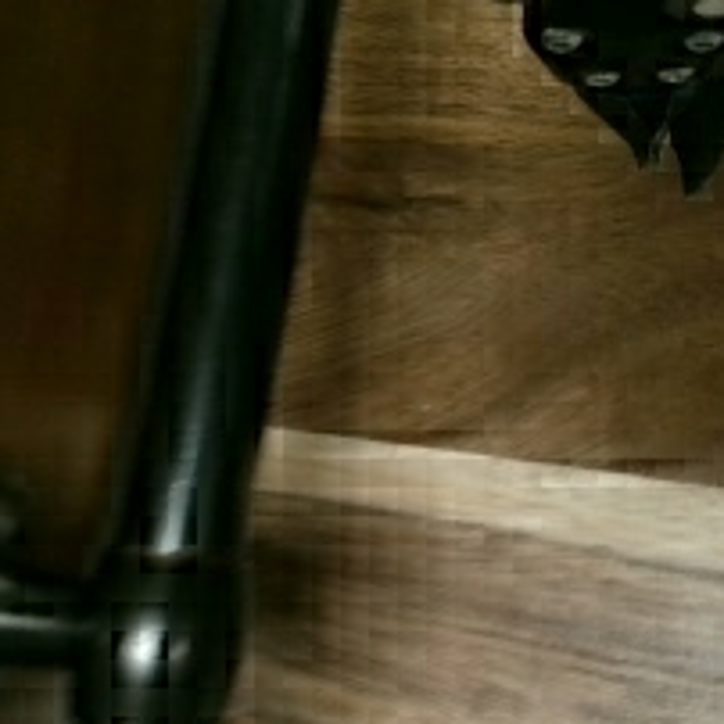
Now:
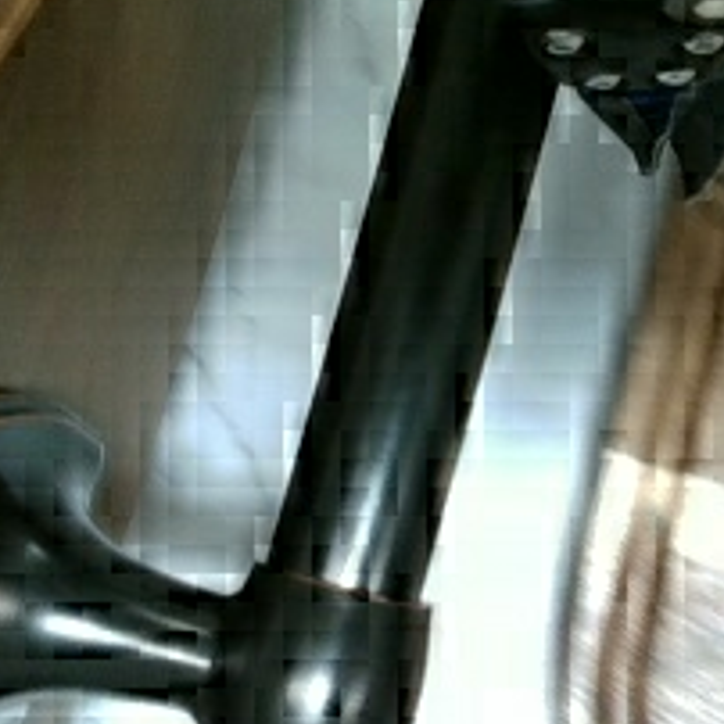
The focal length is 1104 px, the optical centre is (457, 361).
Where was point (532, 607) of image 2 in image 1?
hidden
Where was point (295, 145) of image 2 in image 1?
out of view
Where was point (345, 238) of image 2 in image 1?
out of view
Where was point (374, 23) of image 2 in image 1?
out of view
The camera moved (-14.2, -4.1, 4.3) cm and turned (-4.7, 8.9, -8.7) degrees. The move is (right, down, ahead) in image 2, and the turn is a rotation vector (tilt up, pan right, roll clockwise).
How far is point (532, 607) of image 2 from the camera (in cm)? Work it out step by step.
Same point in image 1: hidden, so can't triangulate
Depth ≈ 21.1 cm
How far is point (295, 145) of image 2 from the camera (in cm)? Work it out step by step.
Same point in image 1: out of view, so can't triangulate
Depth ≈ 22.8 cm
